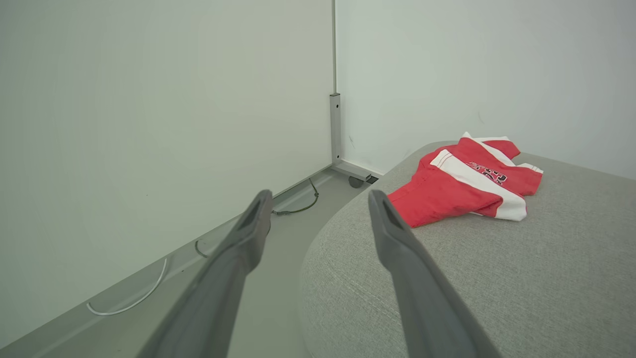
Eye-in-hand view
For this image, determine the depth of the garment at pixel [467, 181].
336mm

Which one is farther, camera-wise: point [73, 177] or point [344, 216]?
point [73, 177]

Work out how far point [70, 123] is from the camera's viewpoint.
435mm

the depth at point [201, 248]?
758mm

In the actual world, the garment at pixel [467, 181] is how far from point [211, 188]?
617mm

